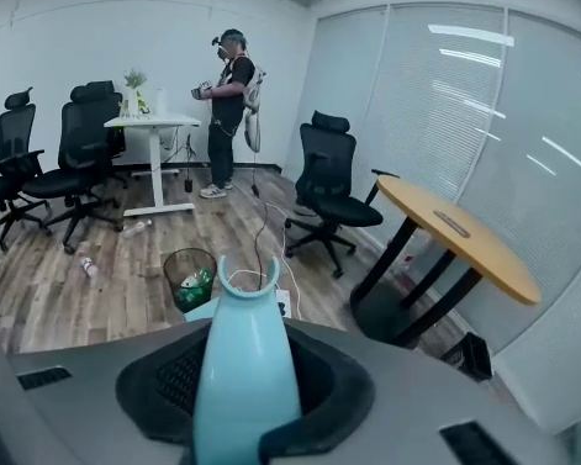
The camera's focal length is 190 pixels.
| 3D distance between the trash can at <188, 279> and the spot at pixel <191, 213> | 0.81 m |
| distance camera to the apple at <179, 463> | can't see any apple |
